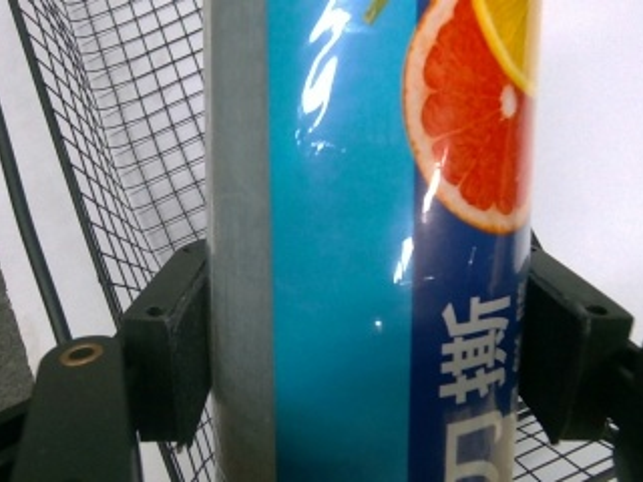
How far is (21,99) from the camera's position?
251 millimetres

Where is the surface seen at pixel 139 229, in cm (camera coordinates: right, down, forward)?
(-9.9, -0.6, 23.5)

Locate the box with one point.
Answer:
(356, 229)

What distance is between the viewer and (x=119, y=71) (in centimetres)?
25.5

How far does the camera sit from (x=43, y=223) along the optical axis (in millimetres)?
237

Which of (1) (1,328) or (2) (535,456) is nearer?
(2) (535,456)

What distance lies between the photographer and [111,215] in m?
0.229

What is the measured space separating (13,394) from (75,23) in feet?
2.838

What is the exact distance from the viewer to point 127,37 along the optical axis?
259 millimetres

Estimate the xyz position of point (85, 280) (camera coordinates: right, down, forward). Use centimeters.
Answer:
(-12.7, 2.1, 23.1)

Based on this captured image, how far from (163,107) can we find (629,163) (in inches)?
10.25

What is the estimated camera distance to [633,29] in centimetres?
25.3

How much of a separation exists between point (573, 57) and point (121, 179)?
0.872 ft

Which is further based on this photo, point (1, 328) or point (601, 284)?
point (1, 328)

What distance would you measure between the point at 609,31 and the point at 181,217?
26.5cm

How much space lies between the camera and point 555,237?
0.762 feet

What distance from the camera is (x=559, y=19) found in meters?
0.255

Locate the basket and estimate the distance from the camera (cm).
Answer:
(111, 151), 24.6 cm
